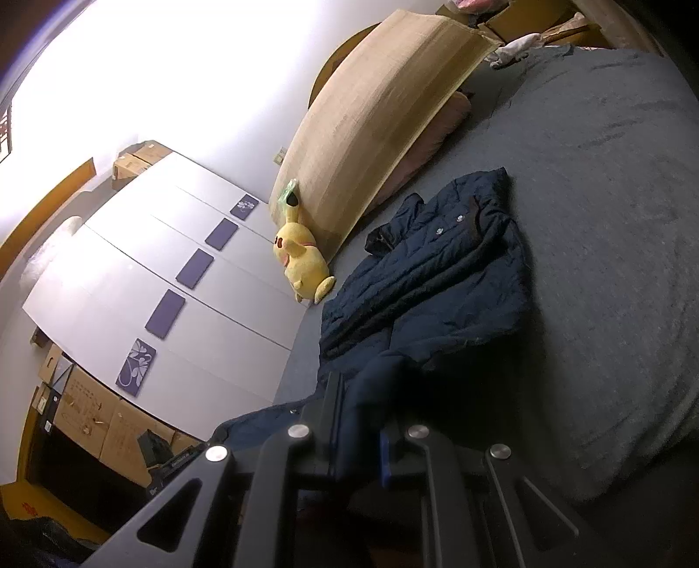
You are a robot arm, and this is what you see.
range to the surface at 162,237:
153 cm
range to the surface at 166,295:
142 cm
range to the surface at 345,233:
99 cm
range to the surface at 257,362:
163 cm
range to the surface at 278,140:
177 cm
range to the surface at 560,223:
23 cm
